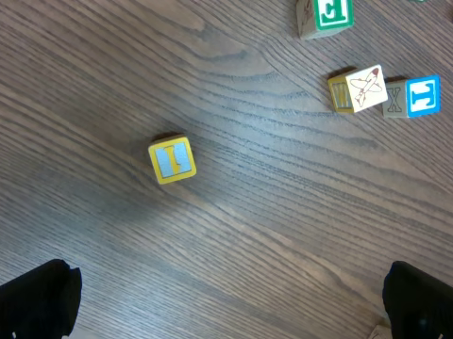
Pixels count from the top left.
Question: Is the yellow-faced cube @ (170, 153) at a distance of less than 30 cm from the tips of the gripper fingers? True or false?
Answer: True

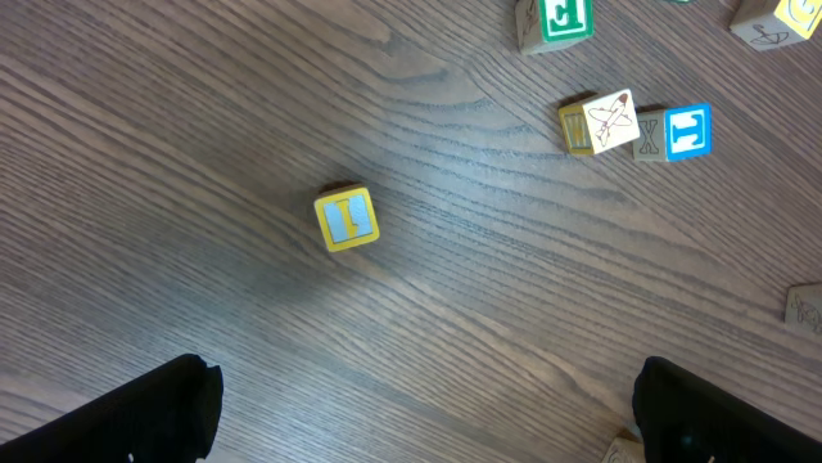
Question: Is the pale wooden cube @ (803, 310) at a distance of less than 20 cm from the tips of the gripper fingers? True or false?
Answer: False

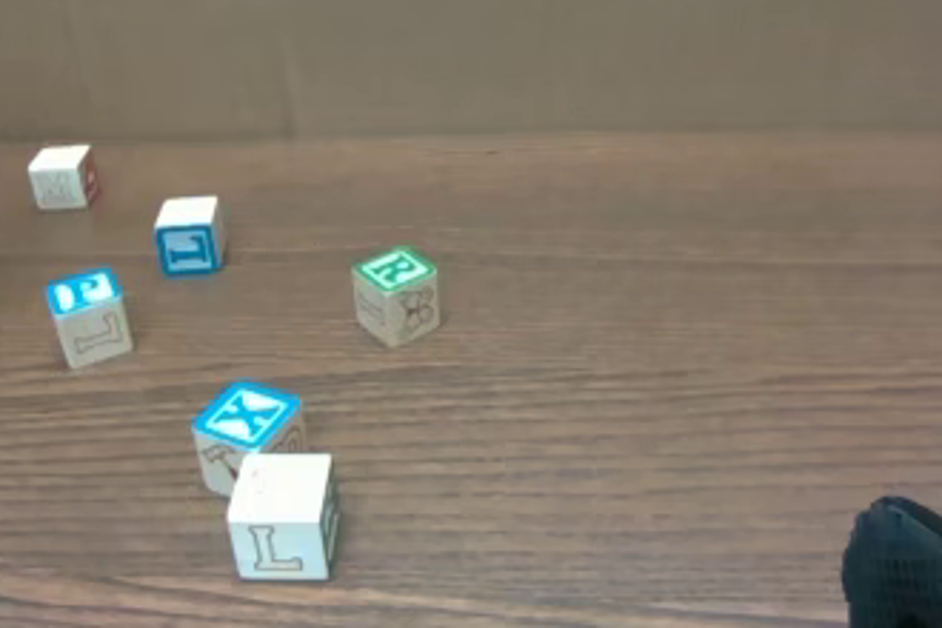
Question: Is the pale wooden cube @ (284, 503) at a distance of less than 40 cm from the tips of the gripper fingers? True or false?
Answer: True

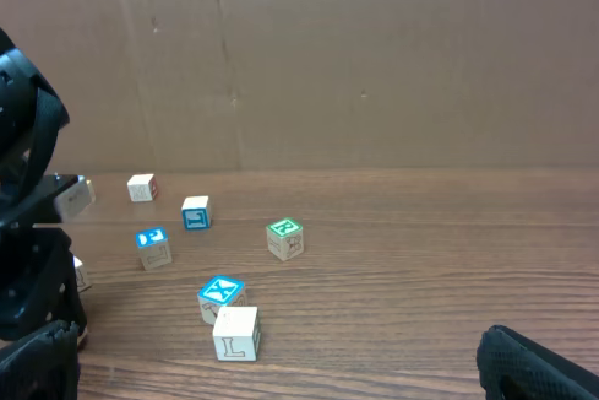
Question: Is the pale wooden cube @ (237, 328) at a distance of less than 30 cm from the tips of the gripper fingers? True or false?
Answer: True

